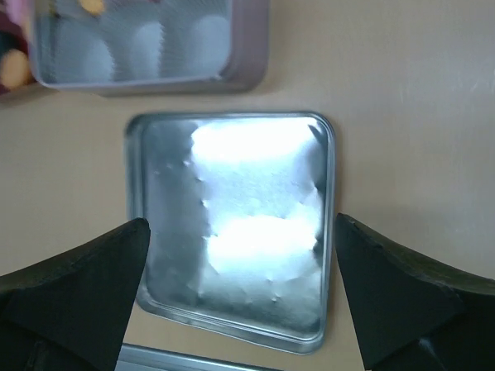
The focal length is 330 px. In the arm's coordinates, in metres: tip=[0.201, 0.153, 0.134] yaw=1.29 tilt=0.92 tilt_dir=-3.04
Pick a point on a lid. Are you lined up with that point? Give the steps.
Lid: at (234, 230)
Where the gripper would land if lowered straight down: (308, 201)
Gap right in the picture ≈ -0.063 m
Gap up in the picture ≈ -0.027 m
Picture right, in the arm's axes = (cos(yaw), sin(yaw)) = (cos(1.29), sin(1.29)) = (0.277, 0.961)
Picture up, in the arm's axes = (-sin(yaw), cos(yaw)) = (-0.961, 0.277)
Move = gap right × picture right + gap up × picture up = -0.063 × (0.277, 0.961) + (-0.027) × (-0.961, 0.277) = (0.008, -0.068) m
Target = tip + move = (0.201, 0.153) + (0.008, -0.068) = (0.209, 0.085) m
Distance to move = √(0.008² + (-0.068)²) = 0.068 m
Lined up (within 0.02 m)? 0.068 ≥ 0.02, so no
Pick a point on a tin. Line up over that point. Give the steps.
Tin: at (242, 60)
Where the gripper would land if lowered straight down: (308, 201)
Gap right in the picture ≈ -0.028 m
Gap up in the picture ≈ 0.094 m
Picture right, in the arm's axes = (cos(yaw), sin(yaw)) = (cos(1.29), sin(1.29)) = (0.277, 0.961)
Picture up, in the arm's axes = (-sin(yaw), cos(yaw)) = (-0.961, 0.277)
Move = gap right × picture right + gap up × picture up = -0.028 × (0.277, 0.961) + 0.094 × (-0.961, 0.277) = (-0.098, -0.001) m
Target = tip + move = (0.201, 0.153) + (-0.098, -0.001) = (0.103, 0.152) m
Distance to move = √((-0.098)² + (-0.001)²) = 0.098 m
Lined up already (within 0.02 m)? 0.098 ≥ 0.02, so no
